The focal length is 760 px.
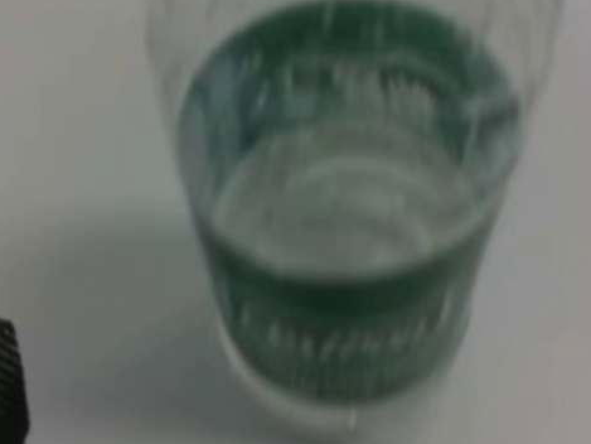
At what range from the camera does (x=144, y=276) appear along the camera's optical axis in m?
0.18

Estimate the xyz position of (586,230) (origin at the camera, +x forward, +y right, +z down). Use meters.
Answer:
(0.195, 0.073, 0.002)

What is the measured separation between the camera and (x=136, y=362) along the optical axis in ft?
0.56

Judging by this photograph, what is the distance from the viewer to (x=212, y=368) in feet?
0.56

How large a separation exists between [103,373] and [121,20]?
0.414 ft

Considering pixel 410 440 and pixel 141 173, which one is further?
pixel 141 173

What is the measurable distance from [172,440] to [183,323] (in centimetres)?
2.8

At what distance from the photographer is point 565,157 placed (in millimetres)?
211

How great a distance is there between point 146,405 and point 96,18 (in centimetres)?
13.8

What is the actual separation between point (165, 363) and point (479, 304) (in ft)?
0.24

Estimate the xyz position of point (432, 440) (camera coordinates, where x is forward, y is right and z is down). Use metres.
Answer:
(0.161, 0.028, 0.045)

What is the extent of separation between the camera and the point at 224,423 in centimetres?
16.3

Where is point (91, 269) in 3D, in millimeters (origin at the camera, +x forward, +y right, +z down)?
(186, -50, 11)

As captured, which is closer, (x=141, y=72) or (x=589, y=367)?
(x=589, y=367)

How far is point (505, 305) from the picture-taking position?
0.595 ft

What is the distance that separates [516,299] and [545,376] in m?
0.02

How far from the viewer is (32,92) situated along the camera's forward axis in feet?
0.74

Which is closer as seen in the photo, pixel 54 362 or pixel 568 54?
pixel 54 362

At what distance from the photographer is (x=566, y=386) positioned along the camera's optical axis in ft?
0.55

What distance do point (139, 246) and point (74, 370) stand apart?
35 mm

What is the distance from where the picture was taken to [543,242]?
0.632ft
